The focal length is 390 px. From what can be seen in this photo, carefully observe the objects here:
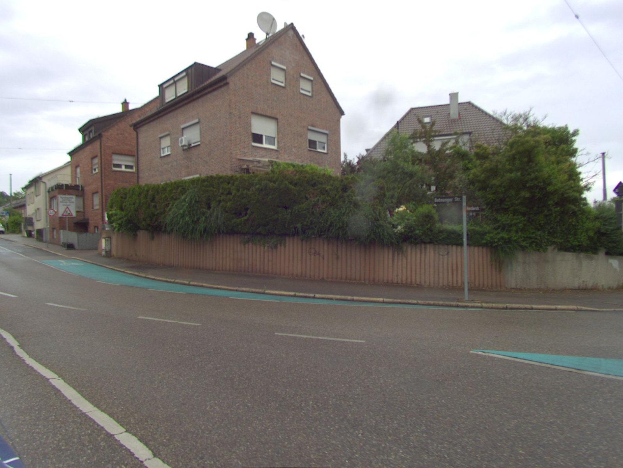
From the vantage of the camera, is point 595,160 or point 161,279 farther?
point 595,160

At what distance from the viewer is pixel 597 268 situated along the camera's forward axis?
16789mm

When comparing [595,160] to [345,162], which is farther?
[345,162]

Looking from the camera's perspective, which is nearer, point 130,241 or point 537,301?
point 537,301

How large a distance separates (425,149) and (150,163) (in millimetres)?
19211

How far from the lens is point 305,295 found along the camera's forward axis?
37.3 ft

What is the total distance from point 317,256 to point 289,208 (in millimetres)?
2175

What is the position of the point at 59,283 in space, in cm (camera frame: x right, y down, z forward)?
(-863, 164, 1280)

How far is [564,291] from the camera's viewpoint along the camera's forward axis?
51.0 ft

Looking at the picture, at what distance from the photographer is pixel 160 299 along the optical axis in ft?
32.5

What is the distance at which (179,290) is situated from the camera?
1202cm

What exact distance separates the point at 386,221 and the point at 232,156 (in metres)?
8.28

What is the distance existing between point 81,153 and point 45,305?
3000cm

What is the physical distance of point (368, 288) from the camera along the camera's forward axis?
44.1 ft

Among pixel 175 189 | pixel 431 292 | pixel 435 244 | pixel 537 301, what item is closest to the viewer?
pixel 537 301

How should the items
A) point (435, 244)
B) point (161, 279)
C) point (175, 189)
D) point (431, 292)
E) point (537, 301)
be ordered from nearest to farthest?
1. point (537, 301)
2. point (431, 292)
3. point (161, 279)
4. point (435, 244)
5. point (175, 189)

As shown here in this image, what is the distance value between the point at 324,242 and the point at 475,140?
22.5 feet

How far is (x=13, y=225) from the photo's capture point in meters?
59.1

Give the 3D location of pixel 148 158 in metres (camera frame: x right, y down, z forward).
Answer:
(-10.53, -4.69, 24.37)

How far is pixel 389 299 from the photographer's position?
436 inches

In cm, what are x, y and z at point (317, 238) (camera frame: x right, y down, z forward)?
(22, 19, 1517)

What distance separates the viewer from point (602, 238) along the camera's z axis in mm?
16890

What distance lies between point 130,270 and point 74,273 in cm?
219
